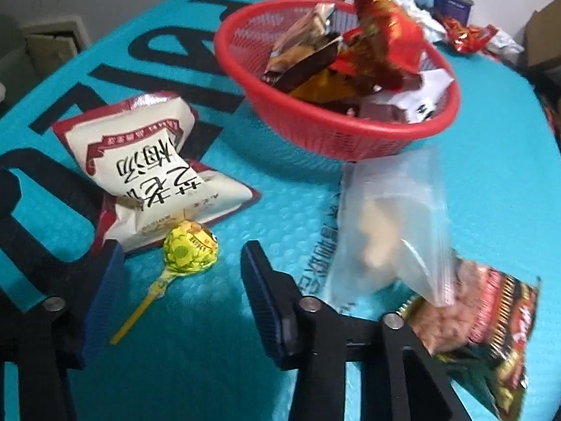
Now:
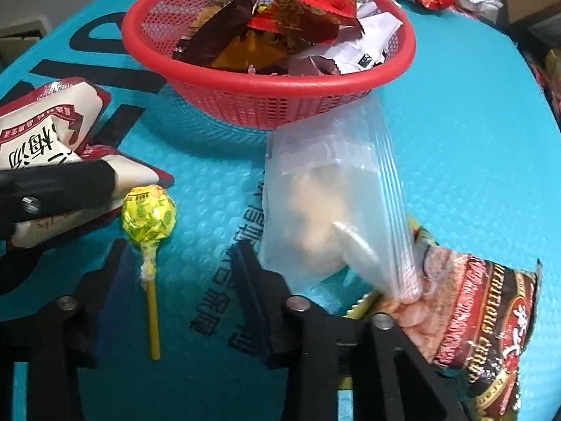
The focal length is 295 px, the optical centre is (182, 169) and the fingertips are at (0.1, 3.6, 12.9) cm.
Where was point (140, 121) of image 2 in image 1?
[219, 138]
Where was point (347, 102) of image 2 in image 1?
[407, 145]
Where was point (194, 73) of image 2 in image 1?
[289, 104]
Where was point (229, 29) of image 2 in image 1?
[315, 68]
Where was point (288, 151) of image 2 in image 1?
[364, 182]
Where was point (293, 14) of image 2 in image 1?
[368, 61]
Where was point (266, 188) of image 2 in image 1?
[340, 211]
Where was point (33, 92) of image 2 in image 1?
[127, 101]
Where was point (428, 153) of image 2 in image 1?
[459, 186]
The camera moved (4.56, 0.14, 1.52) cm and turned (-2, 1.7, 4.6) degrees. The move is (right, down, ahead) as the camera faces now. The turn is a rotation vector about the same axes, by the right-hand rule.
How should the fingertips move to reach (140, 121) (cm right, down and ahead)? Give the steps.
Same point in image 1: (219, 138)
Lens distortion: small
Without the rotation = (219, 138) rotated by (2, -1.7, -4.6) degrees = (207, 125)
Disparity in x = 207 - 140 = 67 px
Pixels from centre = 207 - 182 = 25 px
Depth = (focal length * move right - pixels from centre * move ahead) / disparity = (295 * 4.56 - 25 * 1.52) / 67 = (1345.2 - 38) / 67 = 1307.2 / 67 = 19.5 cm
Right of the camera: about -2.9 cm
Down from the camera: about -3.3 cm
Offset = (right, down, depth) - fingertips = (-2.9, -3.3, 19.5) - (0.1, 3.6, 12.9) = (-3.0, -6.9, 6.6) cm
Is that point where the fingertips would close? no
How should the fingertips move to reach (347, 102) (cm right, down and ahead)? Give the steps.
Same point in image 1: (407, 145)
Lens distortion: too large to triangulate
Estimated depth: about 11.5 cm
Right of the camera: about 7.4 cm
Down from the camera: about -3.0 cm
Offset = (right, down, depth) - fingertips = (7.4, -3.0, 11.5) - (0.1, 3.6, 12.9) = (7.3, -6.6, -1.4) cm
Is that point where the fingertips would close? no
